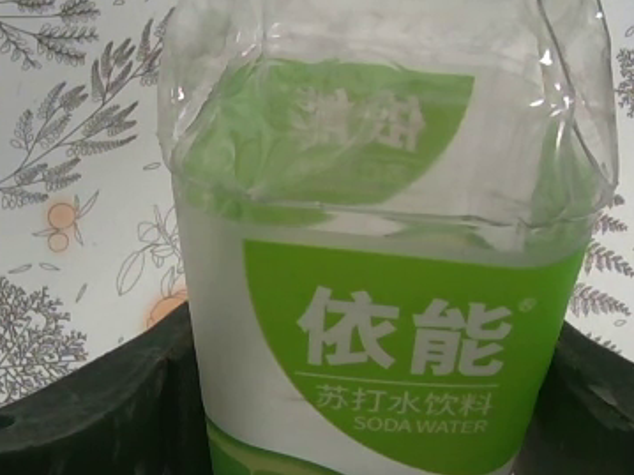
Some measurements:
I want to know the distance between the gripper fingertips and the green-label bottle at pixel <387, 225>.
About 0.066 m
